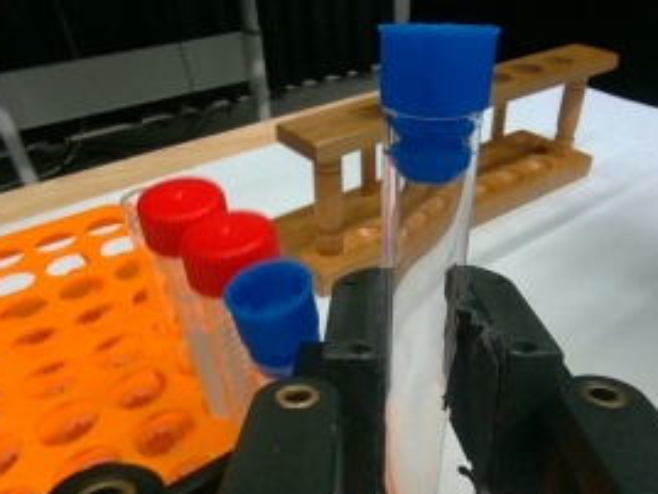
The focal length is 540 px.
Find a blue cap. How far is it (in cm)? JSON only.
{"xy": [268, 293], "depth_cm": 9.9}
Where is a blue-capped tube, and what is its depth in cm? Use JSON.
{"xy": [438, 55], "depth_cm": 5.8}
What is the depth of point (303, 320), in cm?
9.2
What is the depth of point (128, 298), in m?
0.211
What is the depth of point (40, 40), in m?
1.637
